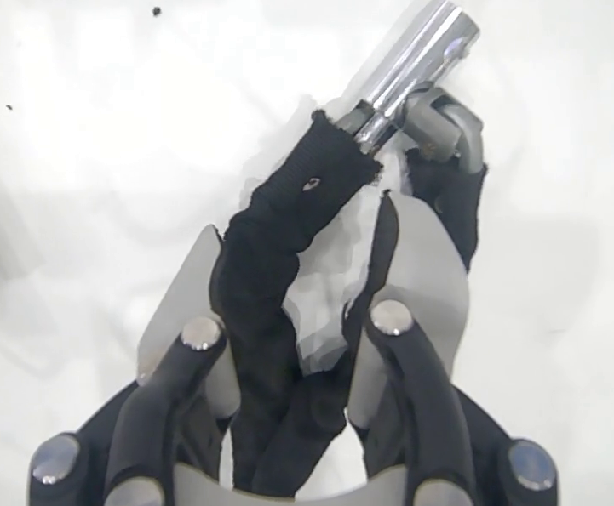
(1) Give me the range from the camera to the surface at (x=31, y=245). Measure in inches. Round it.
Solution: 6
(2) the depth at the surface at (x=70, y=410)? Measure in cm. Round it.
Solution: 19
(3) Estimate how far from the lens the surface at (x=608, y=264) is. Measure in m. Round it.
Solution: 0.17
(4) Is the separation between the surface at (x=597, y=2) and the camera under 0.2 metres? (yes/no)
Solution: Yes
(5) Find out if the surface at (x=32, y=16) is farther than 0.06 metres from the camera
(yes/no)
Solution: Yes
